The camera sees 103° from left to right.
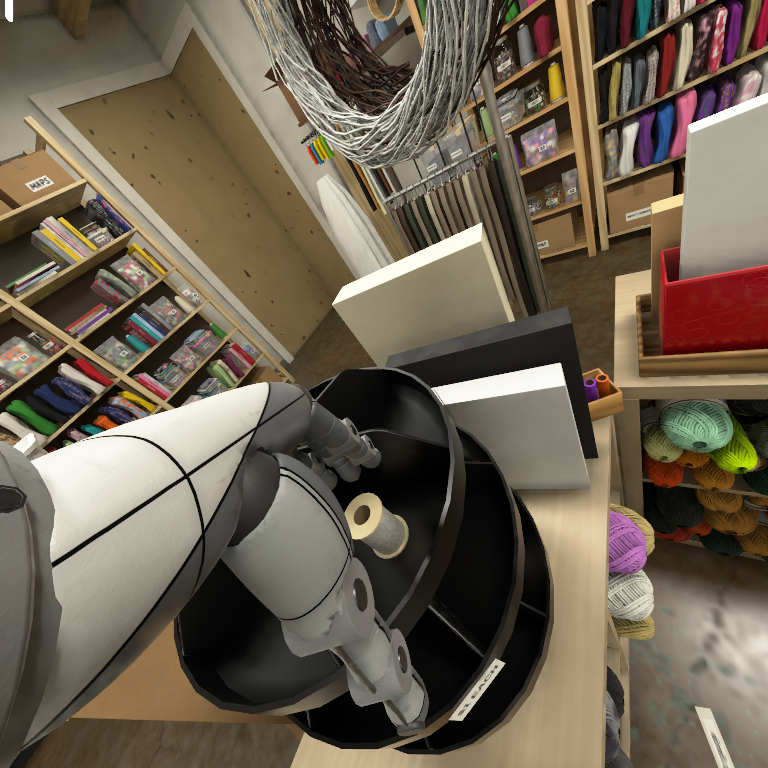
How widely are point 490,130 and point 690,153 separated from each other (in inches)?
76.63

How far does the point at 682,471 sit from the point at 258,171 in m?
4.029

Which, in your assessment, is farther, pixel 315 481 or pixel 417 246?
pixel 417 246

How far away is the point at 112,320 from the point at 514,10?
3233 mm

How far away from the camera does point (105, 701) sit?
0.462 m

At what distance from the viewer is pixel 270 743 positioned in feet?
3.858

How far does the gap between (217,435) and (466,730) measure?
16.19 inches

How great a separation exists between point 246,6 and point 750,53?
3.064m

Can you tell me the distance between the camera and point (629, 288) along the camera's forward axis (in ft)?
2.509

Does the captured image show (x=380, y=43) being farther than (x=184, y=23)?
No

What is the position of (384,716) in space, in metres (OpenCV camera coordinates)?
(0.000, 0.274, 0.251)

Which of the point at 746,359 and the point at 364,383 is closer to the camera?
the point at 364,383

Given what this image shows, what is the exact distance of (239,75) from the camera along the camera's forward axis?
2.609 meters

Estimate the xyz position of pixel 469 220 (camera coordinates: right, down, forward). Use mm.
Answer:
(319, -611, 1140)

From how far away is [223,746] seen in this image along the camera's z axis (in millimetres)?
1252

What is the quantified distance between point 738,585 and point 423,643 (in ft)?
3.856

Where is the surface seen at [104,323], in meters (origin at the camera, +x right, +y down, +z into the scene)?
(-2.096, -0.454, 2.289)

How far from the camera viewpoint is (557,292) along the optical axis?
6.780 ft

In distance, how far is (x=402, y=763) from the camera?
41.5cm

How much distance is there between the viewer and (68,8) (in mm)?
2187

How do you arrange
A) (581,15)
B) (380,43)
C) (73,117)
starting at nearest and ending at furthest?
1. (581,15)
2. (380,43)
3. (73,117)

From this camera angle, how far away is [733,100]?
146.2 centimetres

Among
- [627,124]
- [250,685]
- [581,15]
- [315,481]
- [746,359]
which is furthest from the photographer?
[627,124]
